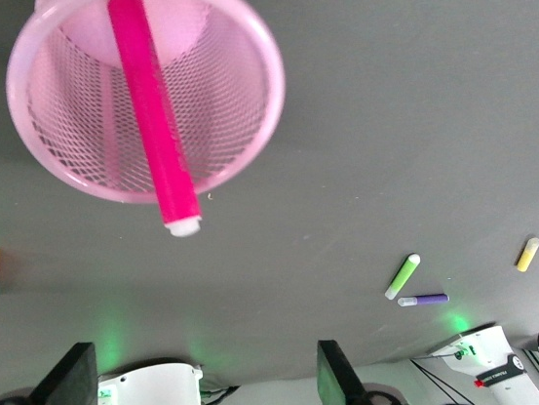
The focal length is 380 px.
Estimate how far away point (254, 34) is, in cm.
11.6
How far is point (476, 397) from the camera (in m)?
1.184
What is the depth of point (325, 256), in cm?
47.0
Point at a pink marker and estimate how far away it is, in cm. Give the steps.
Pixel: (177, 201)
Edge pixels: (136, 120), (172, 110)
Size in the image = √((172 − 136)² + (120 − 110)²) = 37 px
Physical size ≈ 1.5 cm
Depth = focal length × physical size ÷ size in the image = 380 × 1.5 ÷ 37 = 15.4 cm
